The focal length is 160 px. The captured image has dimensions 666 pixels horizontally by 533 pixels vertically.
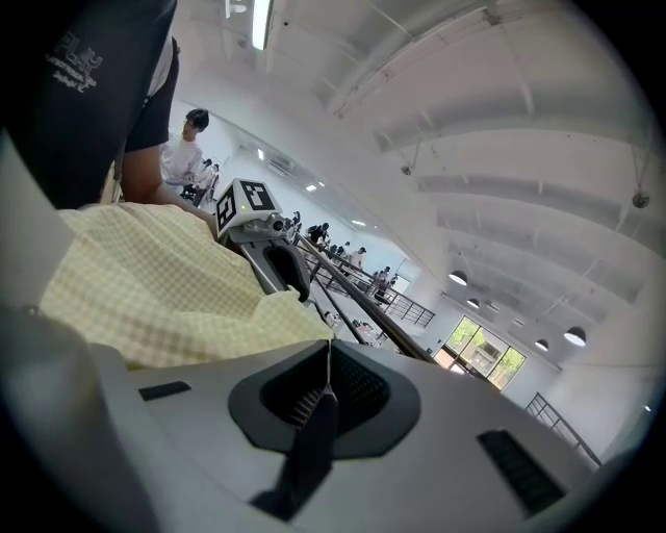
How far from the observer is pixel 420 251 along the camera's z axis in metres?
5.032

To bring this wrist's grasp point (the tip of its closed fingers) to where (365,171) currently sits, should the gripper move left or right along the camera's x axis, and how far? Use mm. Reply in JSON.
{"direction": "right", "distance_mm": 793}

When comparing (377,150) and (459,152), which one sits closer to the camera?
(459,152)

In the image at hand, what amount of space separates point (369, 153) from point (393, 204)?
1505 millimetres

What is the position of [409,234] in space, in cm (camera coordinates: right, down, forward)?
(240.3, -88.2, 459.2)

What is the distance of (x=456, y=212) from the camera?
3448mm

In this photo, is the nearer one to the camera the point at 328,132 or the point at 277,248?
the point at 277,248

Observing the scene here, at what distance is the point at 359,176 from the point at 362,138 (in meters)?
0.862

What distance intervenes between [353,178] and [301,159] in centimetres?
126.6

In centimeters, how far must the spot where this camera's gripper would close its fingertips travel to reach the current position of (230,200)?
20.4

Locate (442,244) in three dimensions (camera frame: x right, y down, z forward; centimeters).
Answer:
(404.6, -69.1, 507.0)

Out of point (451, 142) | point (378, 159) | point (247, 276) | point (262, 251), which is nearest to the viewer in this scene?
point (247, 276)

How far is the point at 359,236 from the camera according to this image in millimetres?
6172

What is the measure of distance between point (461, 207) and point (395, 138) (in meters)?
2.309

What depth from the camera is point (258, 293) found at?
166 millimetres

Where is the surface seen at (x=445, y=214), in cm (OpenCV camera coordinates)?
(325.5, -138.0, 384.6)

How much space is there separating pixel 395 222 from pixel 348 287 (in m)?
3.778

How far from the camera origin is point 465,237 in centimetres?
388.1

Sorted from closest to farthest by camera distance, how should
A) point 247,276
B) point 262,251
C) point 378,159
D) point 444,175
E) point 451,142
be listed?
point 247,276 → point 262,251 → point 451,142 → point 444,175 → point 378,159

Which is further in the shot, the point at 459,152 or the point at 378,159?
the point at 378,159

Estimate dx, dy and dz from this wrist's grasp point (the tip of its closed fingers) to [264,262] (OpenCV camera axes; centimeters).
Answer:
(-7.9, -5.3, 8.3)

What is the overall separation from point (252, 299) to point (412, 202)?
488.9cm

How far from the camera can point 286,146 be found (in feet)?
8.986

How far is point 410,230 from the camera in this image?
4526 mm

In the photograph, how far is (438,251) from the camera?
17.098 feet

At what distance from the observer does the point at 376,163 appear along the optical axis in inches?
130.85
